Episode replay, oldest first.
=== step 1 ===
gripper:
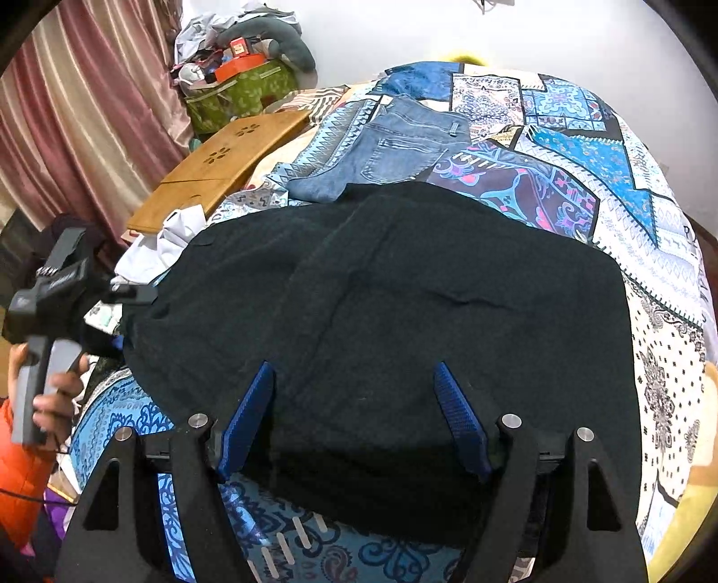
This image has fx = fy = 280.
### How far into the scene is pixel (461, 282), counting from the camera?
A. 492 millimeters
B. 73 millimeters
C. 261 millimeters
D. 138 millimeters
D

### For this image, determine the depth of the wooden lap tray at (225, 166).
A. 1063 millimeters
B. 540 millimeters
B

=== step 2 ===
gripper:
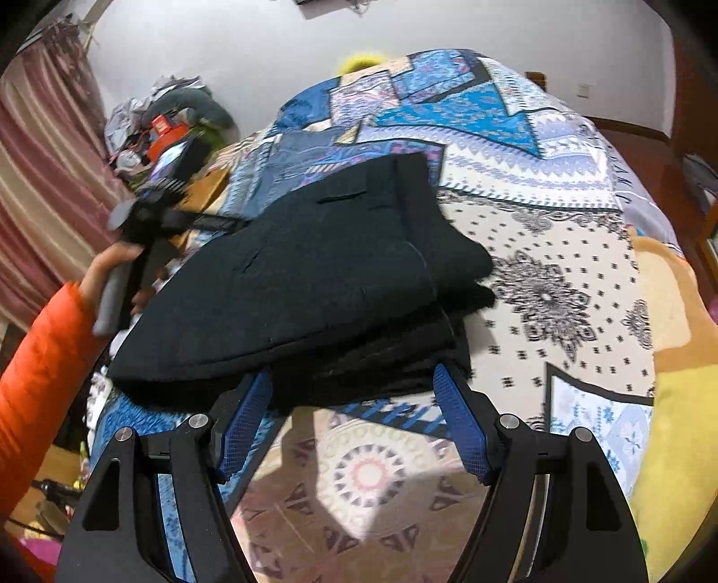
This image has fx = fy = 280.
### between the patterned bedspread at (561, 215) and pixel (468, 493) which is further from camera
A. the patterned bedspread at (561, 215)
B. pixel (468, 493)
A

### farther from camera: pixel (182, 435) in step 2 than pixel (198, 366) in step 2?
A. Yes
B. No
B

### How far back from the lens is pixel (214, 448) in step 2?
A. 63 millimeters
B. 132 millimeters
A

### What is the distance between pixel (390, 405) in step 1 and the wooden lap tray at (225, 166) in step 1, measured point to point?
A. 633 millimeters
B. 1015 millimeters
A

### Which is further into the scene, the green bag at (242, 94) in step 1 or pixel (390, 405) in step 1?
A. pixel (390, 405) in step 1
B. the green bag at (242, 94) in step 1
B

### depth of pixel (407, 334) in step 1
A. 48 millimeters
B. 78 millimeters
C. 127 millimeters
C

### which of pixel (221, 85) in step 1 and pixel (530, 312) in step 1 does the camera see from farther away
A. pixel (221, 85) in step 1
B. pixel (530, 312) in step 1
A

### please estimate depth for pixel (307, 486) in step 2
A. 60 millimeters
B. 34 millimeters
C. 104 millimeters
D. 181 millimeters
C

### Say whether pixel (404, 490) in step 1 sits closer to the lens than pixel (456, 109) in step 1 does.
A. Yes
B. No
A

